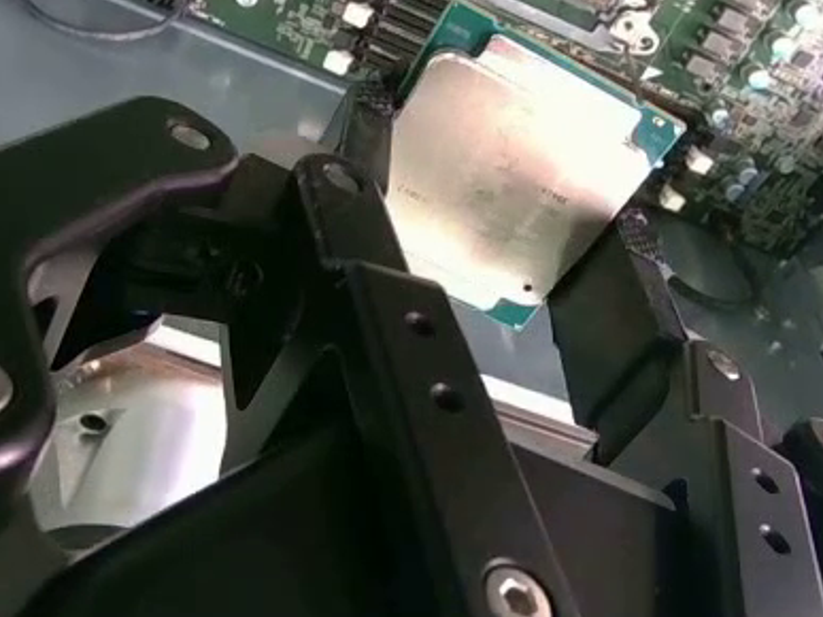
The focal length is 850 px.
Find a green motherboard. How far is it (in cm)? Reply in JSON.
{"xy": [775, 5], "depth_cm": 31.3}
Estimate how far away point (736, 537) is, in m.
0.083
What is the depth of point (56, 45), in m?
0.275
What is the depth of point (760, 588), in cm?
7.8
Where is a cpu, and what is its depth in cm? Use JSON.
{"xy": [530, 186], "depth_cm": 15.0}
